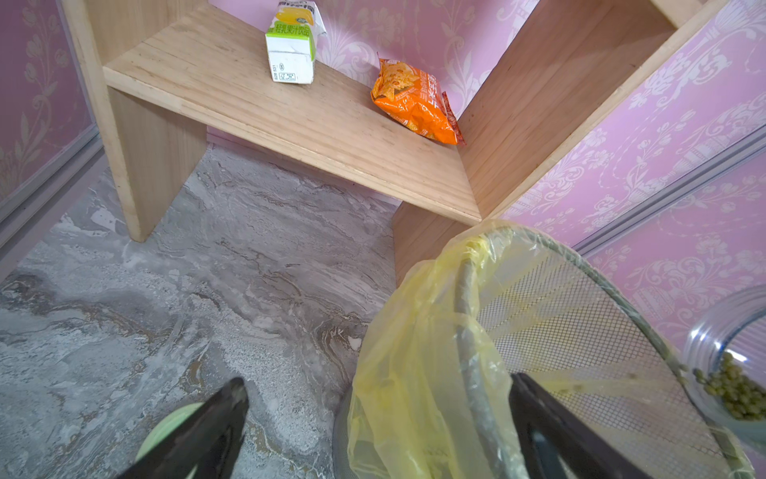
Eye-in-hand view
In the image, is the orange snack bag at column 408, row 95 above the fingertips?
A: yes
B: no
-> A
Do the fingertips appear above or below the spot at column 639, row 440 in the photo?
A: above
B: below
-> A
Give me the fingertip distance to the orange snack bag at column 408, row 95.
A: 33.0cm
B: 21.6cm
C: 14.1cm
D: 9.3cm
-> A
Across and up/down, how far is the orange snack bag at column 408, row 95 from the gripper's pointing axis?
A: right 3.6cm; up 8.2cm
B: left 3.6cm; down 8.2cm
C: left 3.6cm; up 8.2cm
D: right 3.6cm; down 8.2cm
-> A
